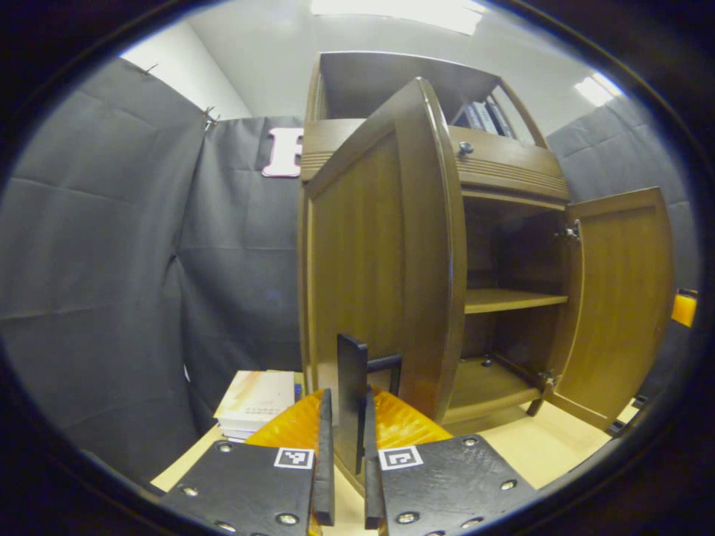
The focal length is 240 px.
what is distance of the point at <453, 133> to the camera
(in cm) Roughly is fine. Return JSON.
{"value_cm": 37}

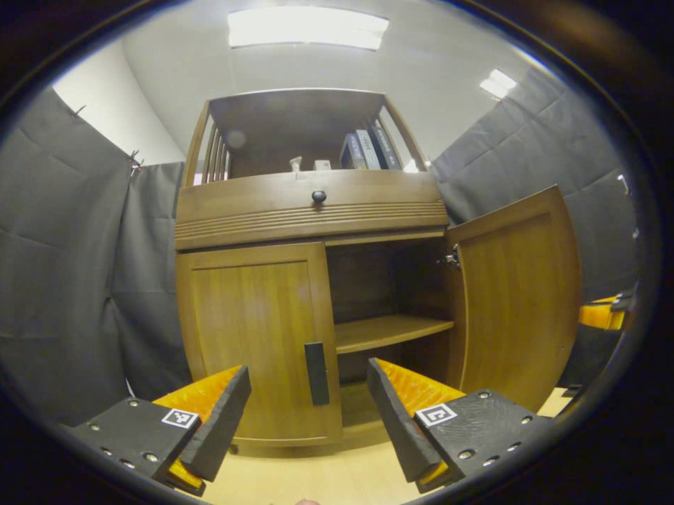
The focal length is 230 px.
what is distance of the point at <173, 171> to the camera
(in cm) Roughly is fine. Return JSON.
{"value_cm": 96}

